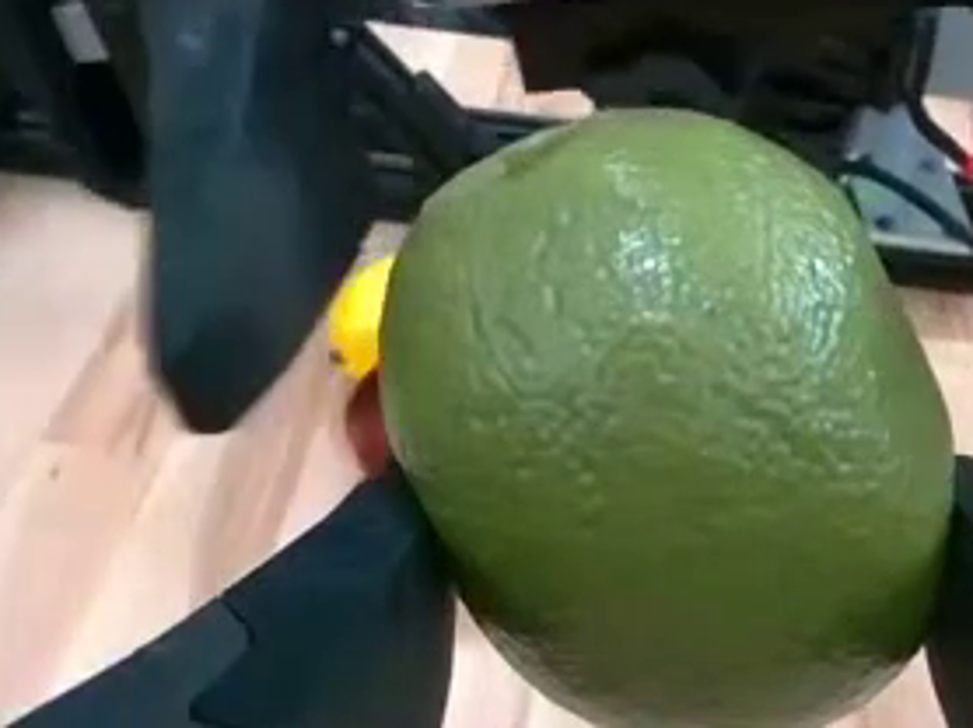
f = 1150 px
- How wide does the green fruit at (x=666, y=421) measure?
(A) 3.9 cm
(B) 18.1 cm
(C) 8.5 cm
- (A) 3.9 cm
- What's the camera depth reading for the green fruit at (x=666, y=421)?
(A) 12.9 cm
(B) 7.9 cm
- (B) 7.9 cm
